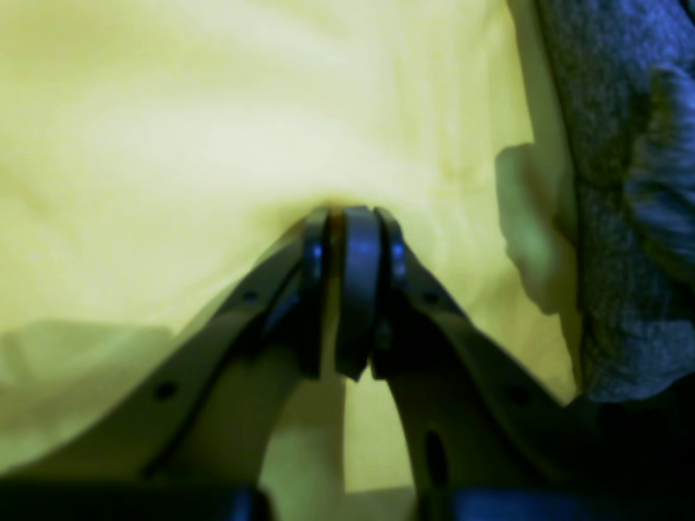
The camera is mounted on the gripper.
**Looking at this photo, is point (x=607, y=252) or point (x=43, y=340) farther from where the picture was taken?**
point (x=607, y=252)

**How far back from the lens is point (x=441, y=373) in centimetres? Digits only.**
7.4

**Which one is closer up, point (x=64, y=260) or point (x=580, y=23)?**
point (x=64, y=260)

**Distance of point (x=258, y=52) from the lens in centimetres? Digits only.**
10.7

**What depth would a depth sensor at the camera report for point (x=500, y=278) in centimetres? Digits only.**
15.2

**how far away is point (x=43, y=340) from point (x=500, y=278)
(Unit: centimetres) Digits only.**
14.7

